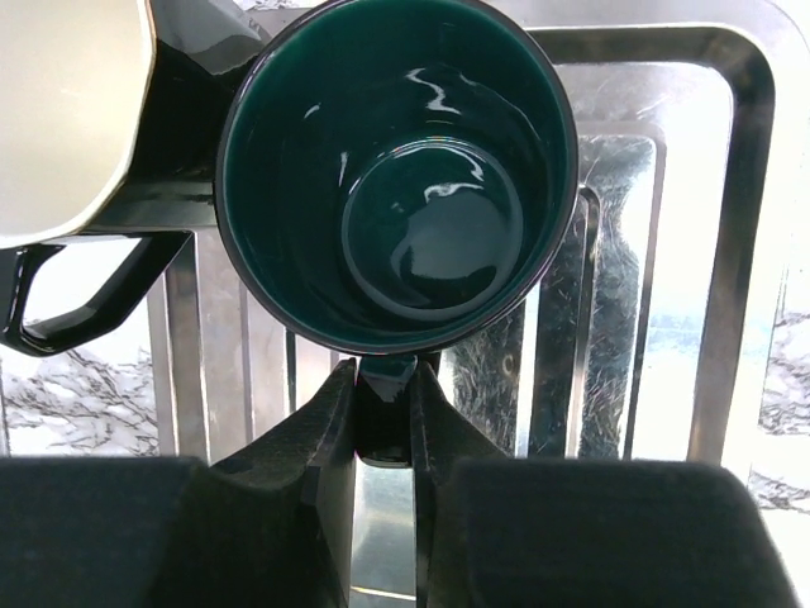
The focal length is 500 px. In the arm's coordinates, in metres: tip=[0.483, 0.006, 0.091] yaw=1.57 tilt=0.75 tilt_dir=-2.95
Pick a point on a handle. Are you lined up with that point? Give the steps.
Handle: at (52, 336)
Going straight down, the gripper lands at: (386, 373)
Error right in the picture ≈ -0.097 m
Error up in the picture ≈ 0.012 m
Picture right, in the arm's axes = (cos(yaw), sin(yaw)) = (cos(1.57), sin(1.57)) = (0.001, 1.000)
Picture up, in the arm's axes = (-sin(yaw), cos(yaw)) = (-1.000, 0.001)
Move = error right × picture right + error up × picture up = -0.097 × (0.001, 1.000) + 0.012 × (-1.000, 0.001) = (-0.012, -0.097) m
Target = tip + move = (0.483, 0.006) + (-0.012, -0.097) = (0.471, -0.091) m
Length of the move = √((-0.012)² + (-0.097)²) = 0.098 m
Lined up (within 0.02 m)? 0.098 ≥ 0.02, so no
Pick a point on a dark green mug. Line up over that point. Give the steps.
Dark green mug: at (398, 161)
Going straight down, the gripper lands at: (386, 373)
Error right in the picture ≈ 0.000 m
Error up in the picture ≈ 0.064 m
Picture right, in the arm's axes = (cos(yaw), sin(yaw)) = (cos(1.57), sin(1.57)) = (0.001, 1.000)
Picture up, in the arm's axes = (-sin(yaw), cos(yaw)) = (-1.000, 0.001)
Move = error right × picture right + error up × picture up = 0.000 × (0.001, 1.000) + 0.064 × (-1.000, 0.001) = (-0.064, 0.000) m
Target = tip + move = (0.483, 0.006) + (-0.064, 0.000) = (0.419, 0.006) m
Length of the move = √((-0.064)² + 0.000²) = 0.064 m
Lined up already (within 0.02 m)? 0.064 ≥ 0.02, so no
